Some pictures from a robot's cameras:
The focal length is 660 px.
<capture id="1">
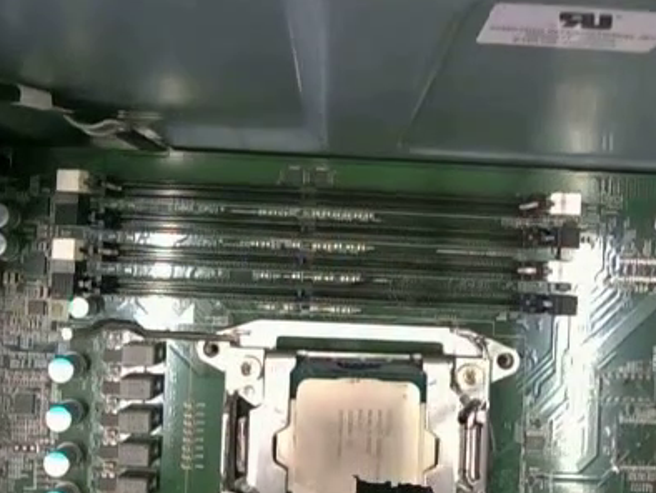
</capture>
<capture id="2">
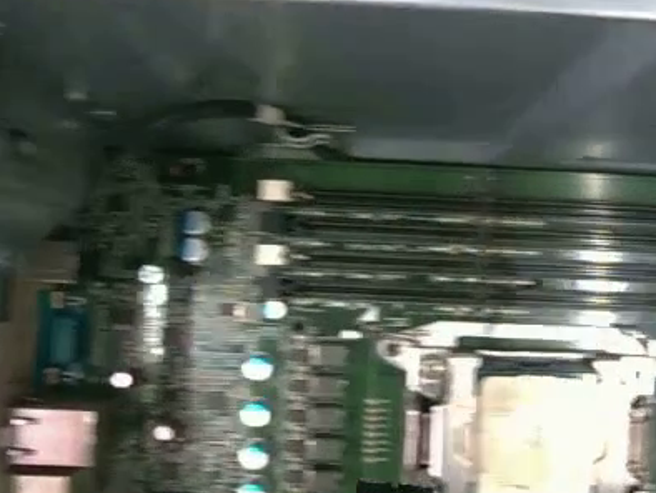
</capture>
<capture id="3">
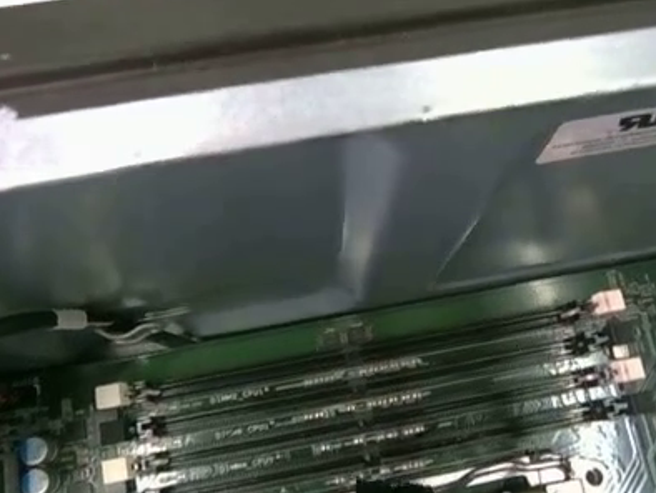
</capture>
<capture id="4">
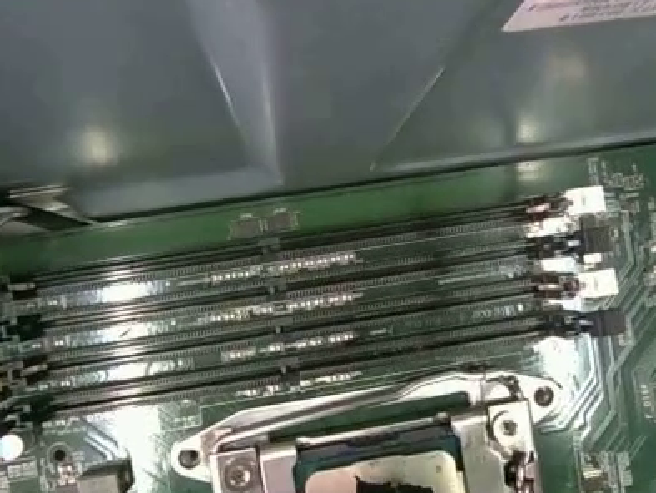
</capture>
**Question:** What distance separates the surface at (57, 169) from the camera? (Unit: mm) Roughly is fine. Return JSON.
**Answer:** {"result_mm": 127}

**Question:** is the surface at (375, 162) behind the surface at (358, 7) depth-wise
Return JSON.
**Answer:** {"result": true}

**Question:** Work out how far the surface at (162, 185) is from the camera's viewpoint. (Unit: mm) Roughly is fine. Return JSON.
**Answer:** {"result_mm": 157}

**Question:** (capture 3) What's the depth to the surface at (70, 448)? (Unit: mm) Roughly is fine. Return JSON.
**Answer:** {"result_mm": 202}

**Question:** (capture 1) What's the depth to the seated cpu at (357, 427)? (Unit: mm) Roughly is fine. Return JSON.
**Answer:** {"result_mm": 205}

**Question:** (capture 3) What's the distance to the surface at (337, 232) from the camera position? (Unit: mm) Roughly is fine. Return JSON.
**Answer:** {"result_mm": 143}

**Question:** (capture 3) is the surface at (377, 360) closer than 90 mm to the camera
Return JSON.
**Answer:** {"result": false}

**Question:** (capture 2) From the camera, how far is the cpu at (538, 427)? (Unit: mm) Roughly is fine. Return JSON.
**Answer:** {"result_mm": 216}

